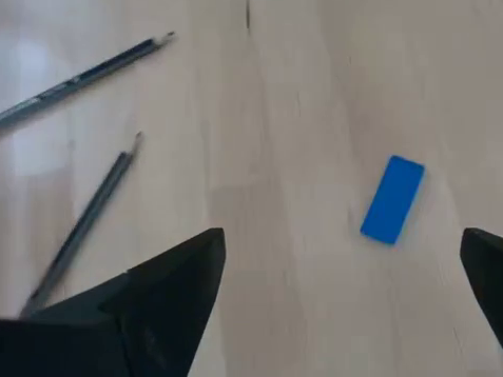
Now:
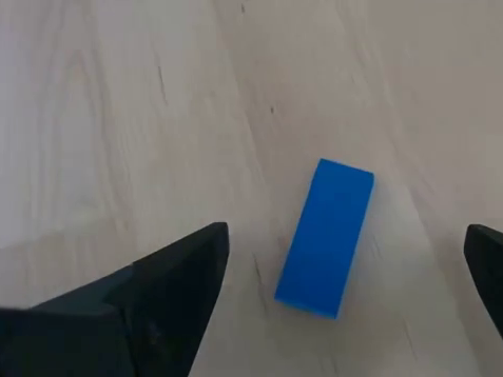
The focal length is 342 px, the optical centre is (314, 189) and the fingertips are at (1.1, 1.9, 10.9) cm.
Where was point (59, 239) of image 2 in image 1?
[241, 189]
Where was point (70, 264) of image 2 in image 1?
[247, 208]
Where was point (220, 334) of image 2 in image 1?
[324, 251]
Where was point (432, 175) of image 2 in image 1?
[463, 173]
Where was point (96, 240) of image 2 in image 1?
[260, 192]
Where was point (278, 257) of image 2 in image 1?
[364, 209]
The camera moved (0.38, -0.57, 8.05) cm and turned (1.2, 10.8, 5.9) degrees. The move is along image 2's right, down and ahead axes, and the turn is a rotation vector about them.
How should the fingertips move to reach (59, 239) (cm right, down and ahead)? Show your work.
Match in image 1: (241, 189)
Lens distortion: small
Without the rotation = (241, 189) rotated by (-1.2, -10.8, -5.9) degrees = (171, 208)
Parallax in x = 171 - 59 = 112 px
Pixels from centre = 171 - 314 = -143 px
Depth = (focal length * move right - pixels from centre * move ahead) / parallax = (342 * 0.38 - (-143) * 8.05) / 112 = (129.96 - (-1151.15)) / 112 = 1281.11 / 112 = 11.4 cm
Right of the camera = (x - centre x) * depth / focal length = (59 - 314) * 11.4 / 342 = -8.5 cm
Down from the camera = (y - centre y) * depth / focal length = (239 - 189) * 11.4 / 342 = 1.7 cm
Offset = (right, down, depth) - fingertips = (-8.5, 1.7, 11.4) - (1.1, 1.9, 10.9) = (-9.6, -0.2, 0.5) cm
Between the fingers? no
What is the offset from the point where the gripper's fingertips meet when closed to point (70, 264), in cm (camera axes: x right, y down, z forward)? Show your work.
Match in image 1: (247, 208)
Lens distortion: small
Without the rotation = (247, 208) rotated by (-1.2, -10.8, -5.9) degrees = (179, 227)
Parallax in x = 179 - 70 = 109 px
Pixels from centre = 179 - 314 = -135 px
Depth = (focal length * move right - pixels from centre * move ahead) / parallax = (342 * 0.38 - (-135) * 8.05) / 109 = (129.96 - (-1086.75)) / 109 = 1216.71 / 109 = 11.2 cm
Right of the camera = (x - centre x) * depth / focal length = (70 - 314) * 11.2 / 342 = -8.0 cm
Down from the camera = (y - centre y) * depth / focal length = (264 - 189) * 11.2 / 342 = 2.5 cm
Offset = (right, down, depth) - fingertips = (-8.0, 2.5, 11.2) - (1.1, 1.9, 10.9) = (-9.1, 0.6, 0.3) cm
Between the fingers? no
